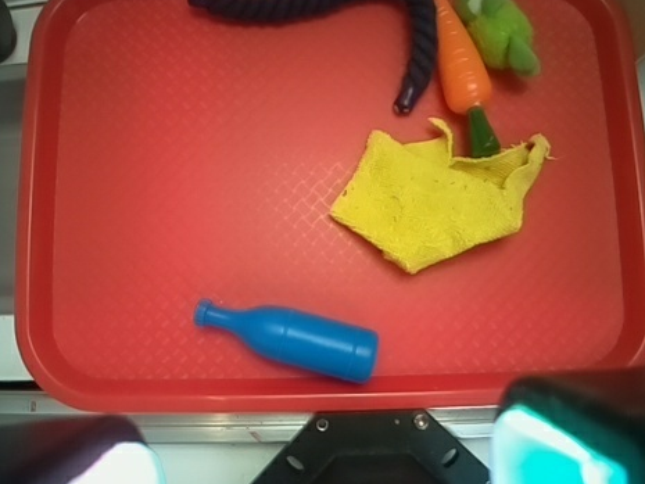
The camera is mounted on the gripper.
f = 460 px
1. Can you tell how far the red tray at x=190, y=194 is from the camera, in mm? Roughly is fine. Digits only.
299
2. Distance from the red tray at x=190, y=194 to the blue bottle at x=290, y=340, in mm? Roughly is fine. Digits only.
116
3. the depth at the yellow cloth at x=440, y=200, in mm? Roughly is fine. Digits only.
269
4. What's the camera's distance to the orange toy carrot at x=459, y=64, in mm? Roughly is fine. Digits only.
291
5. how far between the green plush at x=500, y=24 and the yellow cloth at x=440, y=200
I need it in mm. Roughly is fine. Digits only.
122
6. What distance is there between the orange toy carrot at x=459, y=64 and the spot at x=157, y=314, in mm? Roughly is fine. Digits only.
247
